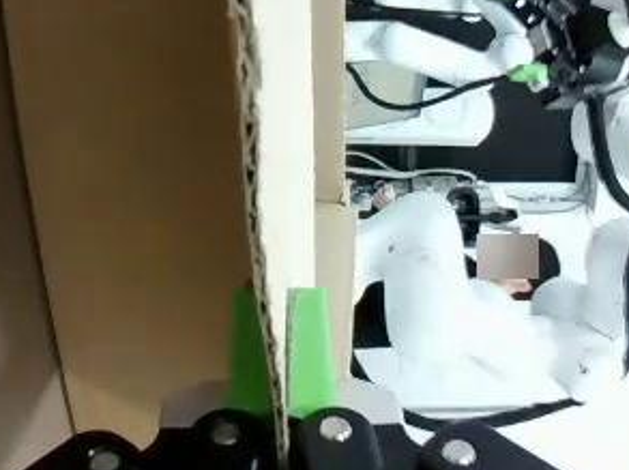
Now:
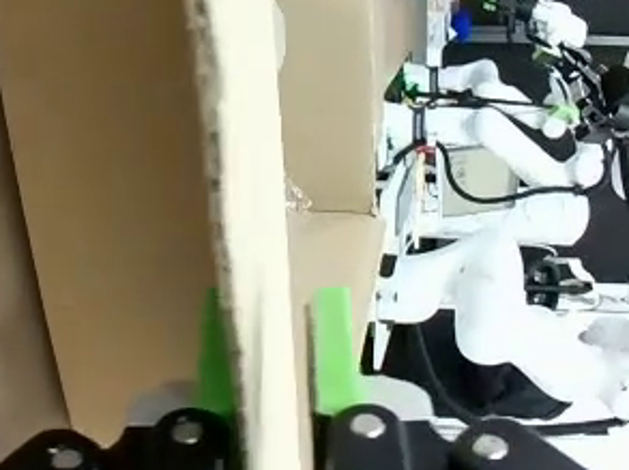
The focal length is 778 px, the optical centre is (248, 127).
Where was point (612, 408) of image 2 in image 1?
[570, 391]
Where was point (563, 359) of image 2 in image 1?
[511, 339]
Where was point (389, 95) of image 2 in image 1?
hidden
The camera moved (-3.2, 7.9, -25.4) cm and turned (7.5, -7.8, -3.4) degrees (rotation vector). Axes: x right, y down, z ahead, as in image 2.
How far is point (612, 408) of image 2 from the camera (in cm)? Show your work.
Same point in image 1: (570, 391)
Lens distortion: too large to triangulate
Depth ≈ 117.9 cm
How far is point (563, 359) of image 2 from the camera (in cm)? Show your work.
Same point in image 1: (511, 339)
Lens distortion: too large to triangulate
Depth ≈ 121.4 cm
